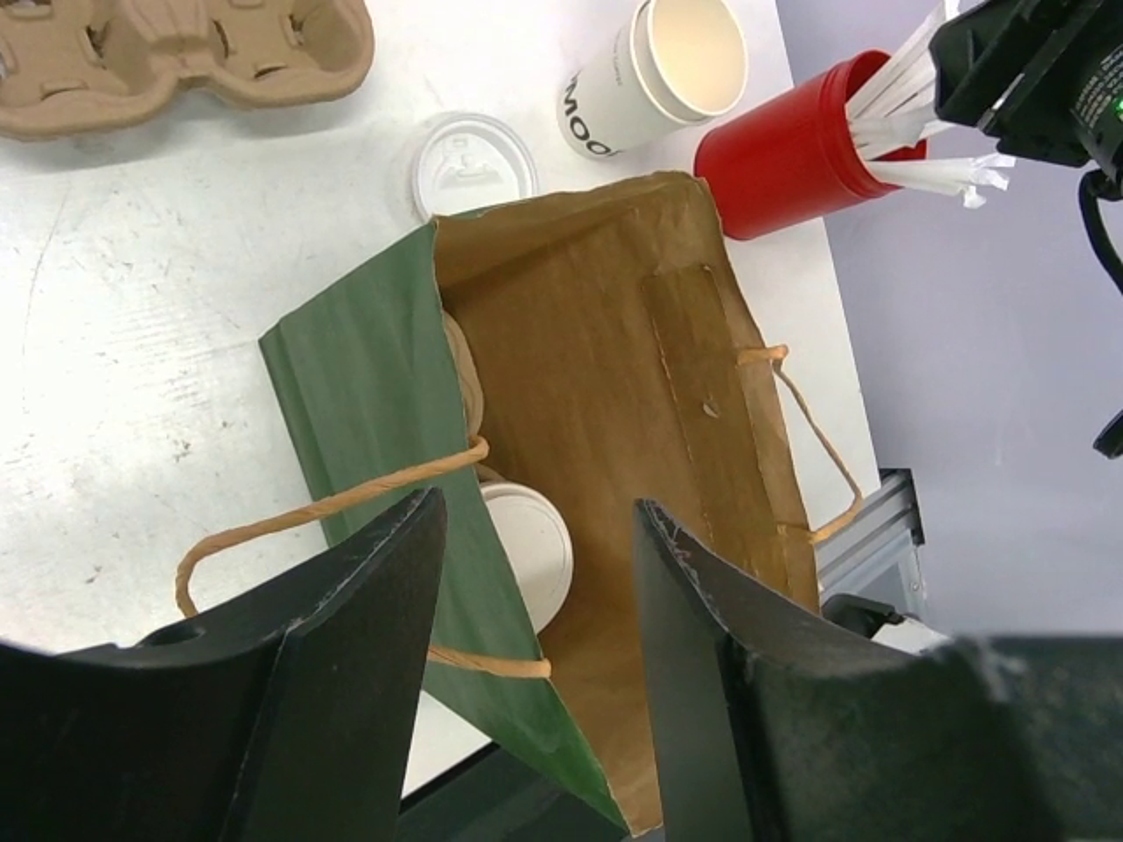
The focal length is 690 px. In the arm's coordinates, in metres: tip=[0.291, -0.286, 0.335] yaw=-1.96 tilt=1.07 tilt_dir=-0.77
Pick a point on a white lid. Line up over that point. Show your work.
White lid: at (474, 162)
Going straight down, the gripper lands at: (257, 484)
Error right in the image ≈ 0.131 m
Error up in the image ≈ 0.226 m
Image right, in the arm's axes = (cos(yaw), sin(yaw)) = (cos(-1.96), sin(-1.96)) = (-0.379, -0.925)
Image up, in the arm's axes = (-sin(yaw), cos(yaw)) = (0.925, -0.379)
Move = error right × image right + error up × image up = 0.131 × (-0.379, -0.925) + 0.226 × (0.925, -0.379) = (0.159, -0.207) m
Target = tip + move = (0.291, -0.286) + (0.159, -0.207) = (0.450, -0.493) m
Length of the move = √(0.159² + (-0.207)²) = 0.261 m
Lined up to begin with (within 0.02 m)? 0.261 ≥ 0.02, so no
